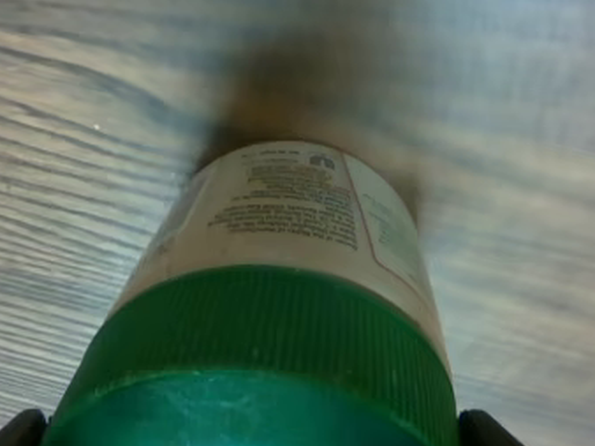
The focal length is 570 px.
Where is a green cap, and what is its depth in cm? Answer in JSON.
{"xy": [250, 436], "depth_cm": 7.1}
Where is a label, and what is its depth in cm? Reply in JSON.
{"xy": [289, 207], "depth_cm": 10.2}
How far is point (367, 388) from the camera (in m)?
0.070
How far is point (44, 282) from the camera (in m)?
0.177
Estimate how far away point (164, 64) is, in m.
0.142
